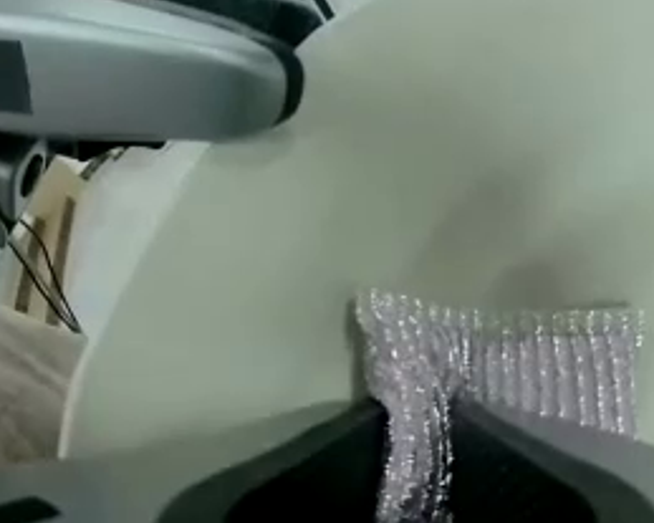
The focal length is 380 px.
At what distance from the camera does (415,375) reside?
0.111m

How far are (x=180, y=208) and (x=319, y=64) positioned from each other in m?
0.060

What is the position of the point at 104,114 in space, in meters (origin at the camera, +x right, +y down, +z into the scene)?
(-0.049, -0.030, 0.077)

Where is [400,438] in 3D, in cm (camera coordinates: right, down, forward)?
(1.9, 5.2, 10.5)

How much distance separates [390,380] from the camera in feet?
0.366

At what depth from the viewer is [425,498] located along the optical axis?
0.103 meters

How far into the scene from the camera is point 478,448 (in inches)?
3.52

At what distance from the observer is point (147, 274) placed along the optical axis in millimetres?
110

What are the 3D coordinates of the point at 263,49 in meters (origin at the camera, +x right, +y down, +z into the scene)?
(-0.016, -0.048, 0.082)

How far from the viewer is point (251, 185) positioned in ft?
0.370

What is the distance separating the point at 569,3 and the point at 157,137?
13.4 cm

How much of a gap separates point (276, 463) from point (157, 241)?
0.225ft

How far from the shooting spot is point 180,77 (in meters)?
0.076

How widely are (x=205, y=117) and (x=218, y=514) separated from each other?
7.8cm

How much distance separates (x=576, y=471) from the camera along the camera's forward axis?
58mm

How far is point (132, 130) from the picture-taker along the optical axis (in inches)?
3.21
